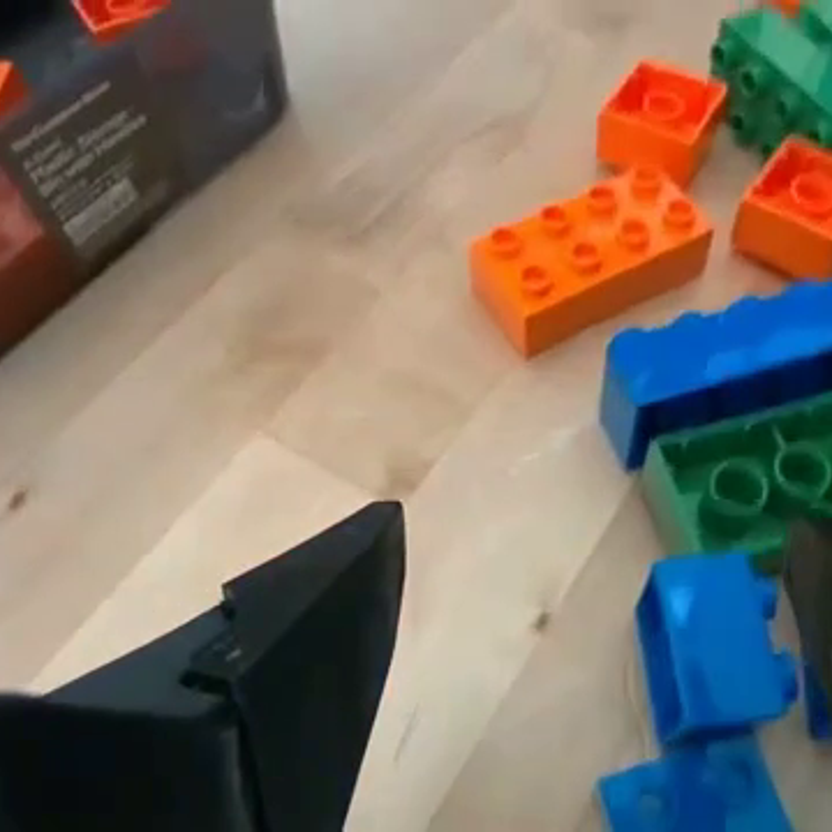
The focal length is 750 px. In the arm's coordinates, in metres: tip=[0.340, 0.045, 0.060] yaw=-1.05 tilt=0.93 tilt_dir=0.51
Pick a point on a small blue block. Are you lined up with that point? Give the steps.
Small blue block: pixel (719, 680)
Spot straight below the gripper: (568, 680)
Gap right in the picture ≈ 0.027 m
Gap up in the picture ≈ -0.007 m
Picture right, in the arm's axes = (cos(yaw), sin(yaw)) = (cos(-1.05), sin(-1.05)) = (0.498, -0.867)
Picture up, in the arm's axes = (-sin(yaw), cos(yaw)) = (0.867, 0.498)
Move = gap right × picture right + gap up × picture up = 0.027 × (0.498, -0.867) + (-0.007) × (0.867, 0.498) = (0.007, -0.027) m
Goal = tip + move = (0.340, 0.045) + (0.007, -0.027) = (0.347, 0.018) m
Distance to move = √(0.007² + (-0.027)²) = 0.028 m
Lined up (within 0.02 m)? 0.028 ≥ 0.02, so no
